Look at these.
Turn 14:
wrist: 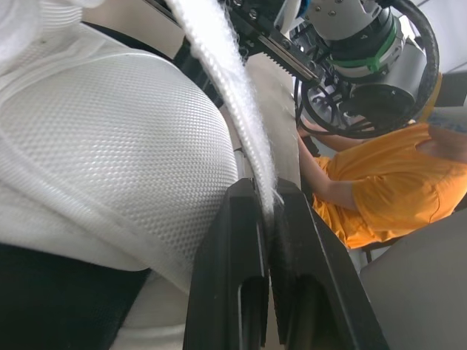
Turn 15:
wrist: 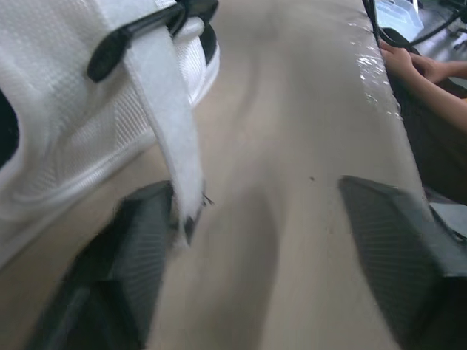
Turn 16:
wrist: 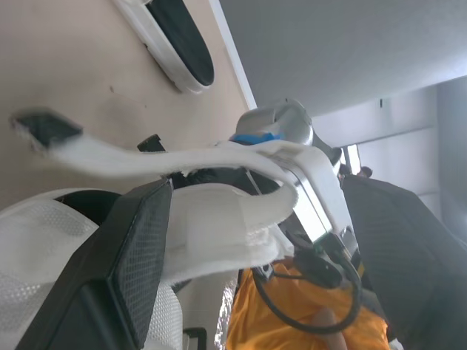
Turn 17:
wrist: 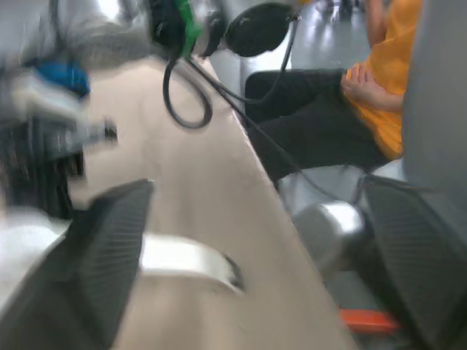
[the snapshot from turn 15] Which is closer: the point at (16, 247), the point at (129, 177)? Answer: The point at (16, 247)
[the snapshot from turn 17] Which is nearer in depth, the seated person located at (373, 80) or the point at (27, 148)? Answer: The point at (27, 148)
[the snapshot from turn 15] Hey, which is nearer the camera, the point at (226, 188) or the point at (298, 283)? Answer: The point at (298, 283)
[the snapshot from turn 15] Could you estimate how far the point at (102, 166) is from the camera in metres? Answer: 0.110 m
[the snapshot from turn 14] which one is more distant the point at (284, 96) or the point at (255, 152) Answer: The point at (284, 96)
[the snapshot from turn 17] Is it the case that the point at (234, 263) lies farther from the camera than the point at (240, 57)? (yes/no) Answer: No
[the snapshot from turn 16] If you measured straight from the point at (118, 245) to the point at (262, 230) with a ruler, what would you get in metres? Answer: 0.071 m
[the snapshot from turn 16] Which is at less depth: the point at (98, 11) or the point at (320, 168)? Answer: The point at (320, 168)
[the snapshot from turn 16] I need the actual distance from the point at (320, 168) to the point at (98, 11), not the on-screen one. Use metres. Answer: 0.218 m
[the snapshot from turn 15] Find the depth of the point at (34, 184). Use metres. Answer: 0.084 m
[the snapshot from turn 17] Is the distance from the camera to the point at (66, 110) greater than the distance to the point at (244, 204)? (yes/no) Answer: No
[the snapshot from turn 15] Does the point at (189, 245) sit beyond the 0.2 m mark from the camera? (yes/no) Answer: No
